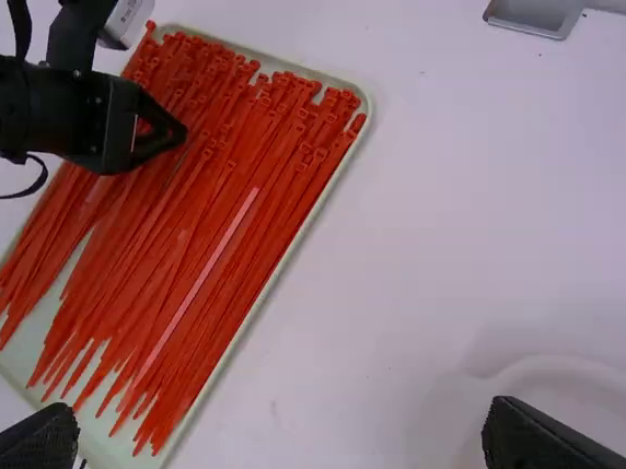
Input: Say how the jaws should travel, in their own frame, to arrive at the pale tray at (126, 465).
a) right 123 mm, down 215 mm, forward 164 mm
b) left 123 mm, down 215 mm, forward 164 mm
c) left 123 mm, up 215 mm, forward 164 mm
d) right 123 mm, up 215 mm, forward 164 mm
Output: b
Input: What's the spacing between the jaw tips and the white dish at (552, 373)?
a) 209 mm
b) 326 mm
Output: a
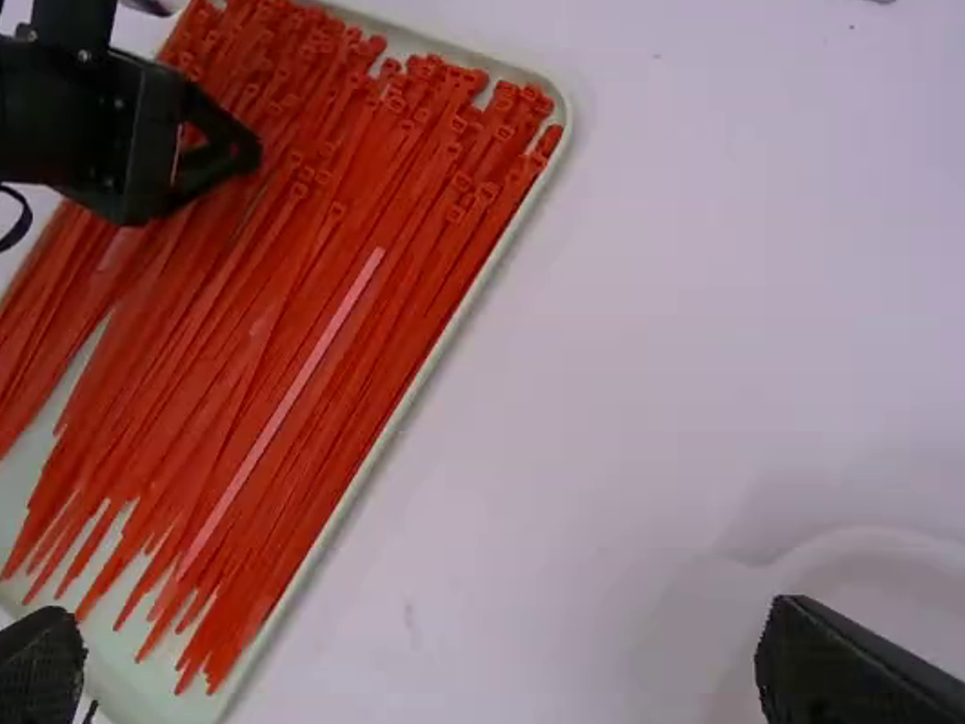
Input: What's the spacing between the jaw tips and the white bowl at (862, 564)?
a) 295 mm
b) 209 mm
Output: b
